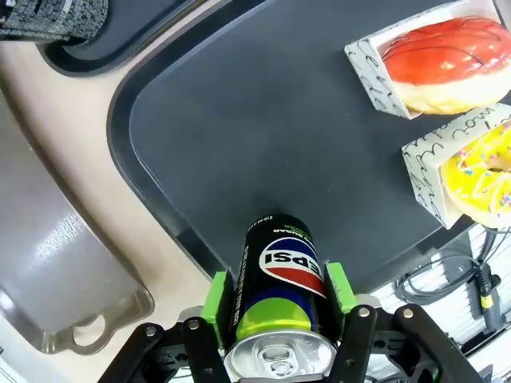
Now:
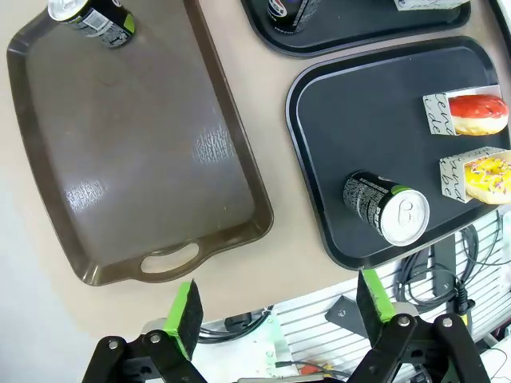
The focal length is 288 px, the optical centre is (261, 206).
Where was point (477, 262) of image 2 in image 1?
[499, 231]
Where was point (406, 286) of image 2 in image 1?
[406, 281]
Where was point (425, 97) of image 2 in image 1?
[347, 49]
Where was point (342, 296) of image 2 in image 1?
hidden
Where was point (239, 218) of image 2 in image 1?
[129, 288]
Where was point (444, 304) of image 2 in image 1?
[462, 286]
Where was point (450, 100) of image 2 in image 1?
[386, 49]
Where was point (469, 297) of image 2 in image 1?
[493, 272]
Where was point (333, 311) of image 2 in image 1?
hidden
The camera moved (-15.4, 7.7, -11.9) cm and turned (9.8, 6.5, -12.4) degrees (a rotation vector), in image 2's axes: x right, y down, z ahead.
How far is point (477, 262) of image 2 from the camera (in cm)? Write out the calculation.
Same point in image 1: (499, 231)
Lens distortion: too large to triangulate
Estimated depth ~ 56.1 cm
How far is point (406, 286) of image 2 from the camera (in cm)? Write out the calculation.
Same point in image 1: (406, 281)
Lens distortion: too large to triangulate
Estimated depth ~ 55.8 cm
